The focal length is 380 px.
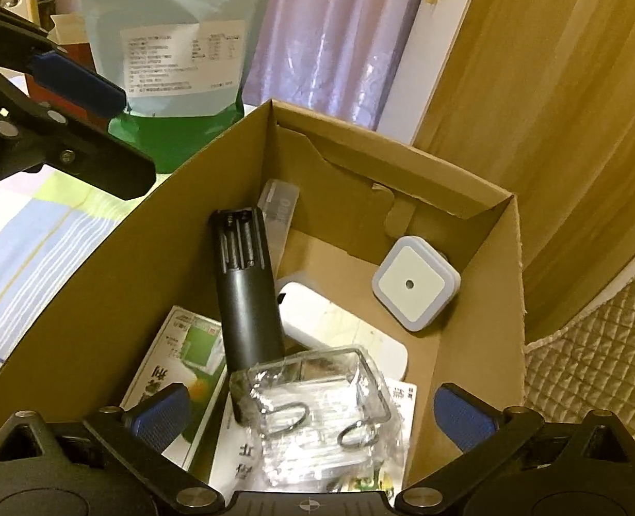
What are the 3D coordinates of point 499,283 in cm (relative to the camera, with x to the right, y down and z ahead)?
(12.6, 1.5, 24.9)

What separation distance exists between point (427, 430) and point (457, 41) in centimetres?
44.8

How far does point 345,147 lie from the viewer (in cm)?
30.8

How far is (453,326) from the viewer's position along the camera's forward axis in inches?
12.23

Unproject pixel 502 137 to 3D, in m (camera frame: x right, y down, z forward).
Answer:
(0.268, -0.180, 0.503)

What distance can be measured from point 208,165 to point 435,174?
0.172m

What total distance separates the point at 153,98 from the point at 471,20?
383mm

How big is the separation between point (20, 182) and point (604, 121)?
788mm

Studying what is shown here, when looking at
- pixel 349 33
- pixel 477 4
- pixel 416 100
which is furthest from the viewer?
pixel 349 33

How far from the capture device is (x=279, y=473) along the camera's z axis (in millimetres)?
194

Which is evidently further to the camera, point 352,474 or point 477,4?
point 477,4

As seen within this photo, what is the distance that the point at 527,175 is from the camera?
1.771ft

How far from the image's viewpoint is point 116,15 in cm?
27.6

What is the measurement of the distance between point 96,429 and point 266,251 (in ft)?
0.674

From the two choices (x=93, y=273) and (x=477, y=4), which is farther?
(x=477, y=4)

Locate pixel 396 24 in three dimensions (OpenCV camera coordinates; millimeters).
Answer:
(261, -770, 1092)

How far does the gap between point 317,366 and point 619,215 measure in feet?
2.166

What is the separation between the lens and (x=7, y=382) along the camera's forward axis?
118 millimetres

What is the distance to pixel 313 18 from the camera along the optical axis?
3.818 ft

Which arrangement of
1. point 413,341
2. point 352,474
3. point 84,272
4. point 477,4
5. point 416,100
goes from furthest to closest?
point 416,100 → point 477,4 → point 413,341 → point 352,474 → point 84,272

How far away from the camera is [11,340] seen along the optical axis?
0.778ft

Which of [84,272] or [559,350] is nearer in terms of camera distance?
[84,272]

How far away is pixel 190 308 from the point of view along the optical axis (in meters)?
0.286
